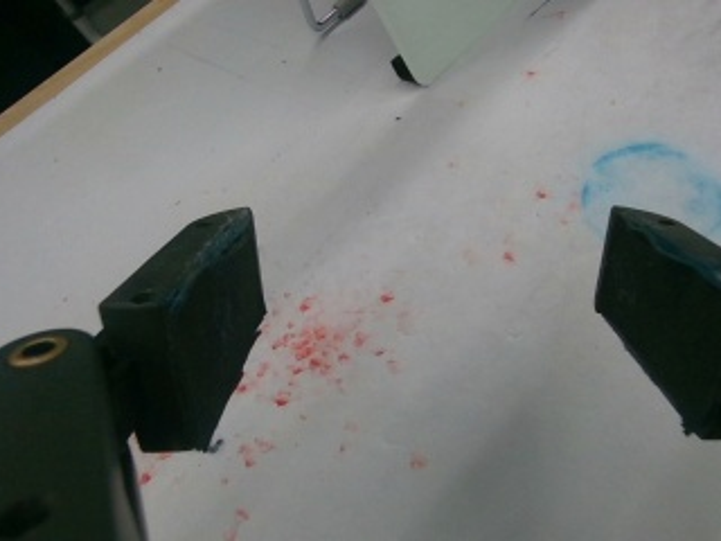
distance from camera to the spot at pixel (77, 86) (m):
0.383
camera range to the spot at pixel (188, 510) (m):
0.165
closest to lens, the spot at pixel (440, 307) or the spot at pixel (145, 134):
spot at pixel (440, 307)
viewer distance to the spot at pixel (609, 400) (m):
0.134
